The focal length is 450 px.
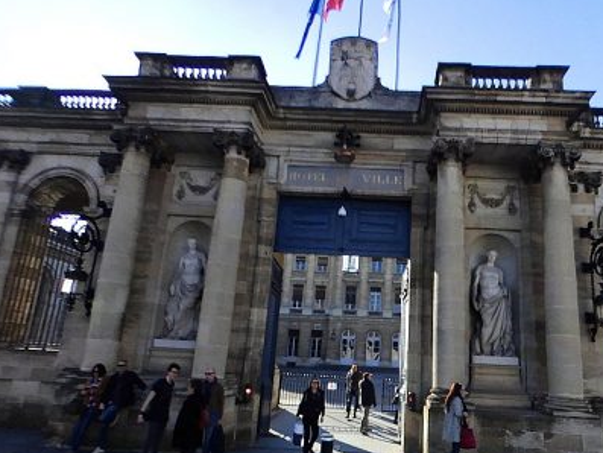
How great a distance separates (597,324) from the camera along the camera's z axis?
10.4m

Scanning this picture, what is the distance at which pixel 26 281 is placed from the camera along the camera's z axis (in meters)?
15.3

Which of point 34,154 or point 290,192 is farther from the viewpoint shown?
point 34,154

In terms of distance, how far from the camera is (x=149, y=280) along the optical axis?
12650 millimetres

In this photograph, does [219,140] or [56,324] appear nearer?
[219,140]

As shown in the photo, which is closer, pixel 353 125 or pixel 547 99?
pixel 547 99

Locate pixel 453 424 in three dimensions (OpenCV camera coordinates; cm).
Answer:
(293, 379, 802)

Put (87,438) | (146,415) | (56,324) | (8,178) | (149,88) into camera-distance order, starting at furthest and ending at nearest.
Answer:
(56,324)
(8,178)
(149,88)
(87,438)
(146,415)

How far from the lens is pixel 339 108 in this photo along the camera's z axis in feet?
43.4

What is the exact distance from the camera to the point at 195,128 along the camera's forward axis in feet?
41.5

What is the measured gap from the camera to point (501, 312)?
10.5 meters

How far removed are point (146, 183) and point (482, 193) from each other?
29.8ft

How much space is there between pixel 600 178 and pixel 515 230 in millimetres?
3302

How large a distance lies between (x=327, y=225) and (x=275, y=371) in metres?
5.48

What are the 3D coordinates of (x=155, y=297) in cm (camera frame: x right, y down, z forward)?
(-363, 188, 1248)

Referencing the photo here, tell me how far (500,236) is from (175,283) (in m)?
8.67

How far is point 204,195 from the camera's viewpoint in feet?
43.5

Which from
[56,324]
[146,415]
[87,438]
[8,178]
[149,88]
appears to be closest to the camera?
[146,415]

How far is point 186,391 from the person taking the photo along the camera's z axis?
10.8 meters

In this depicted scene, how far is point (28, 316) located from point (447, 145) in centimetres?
1343

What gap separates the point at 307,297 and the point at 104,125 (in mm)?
27910

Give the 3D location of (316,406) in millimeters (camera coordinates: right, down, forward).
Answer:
(396, 3878, 9538)

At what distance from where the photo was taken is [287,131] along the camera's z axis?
1351 centimetres
